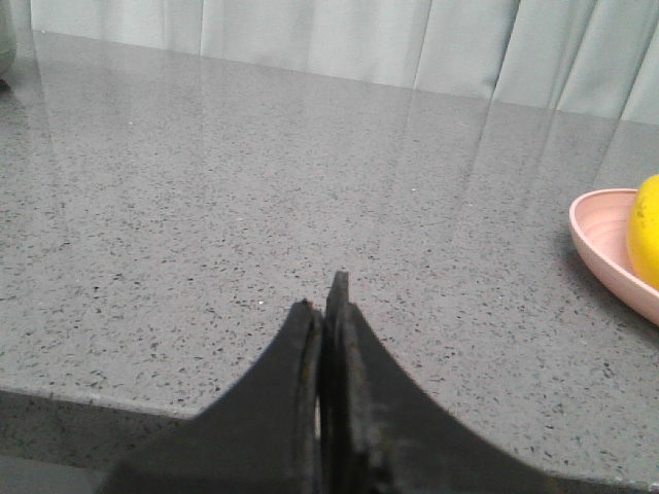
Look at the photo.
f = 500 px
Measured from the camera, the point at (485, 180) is 44.0 centimeters away.
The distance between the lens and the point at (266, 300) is 24.8 centimeters.
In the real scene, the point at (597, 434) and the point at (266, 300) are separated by 15.2 centimeters, point to point.
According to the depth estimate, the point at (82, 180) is 33.8 centimeters from the camera.
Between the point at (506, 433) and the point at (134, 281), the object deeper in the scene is the point at (134, 281).
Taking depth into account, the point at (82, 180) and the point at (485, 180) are 31.6 centimeters apart.
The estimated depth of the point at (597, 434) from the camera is 19.9 centimeters.
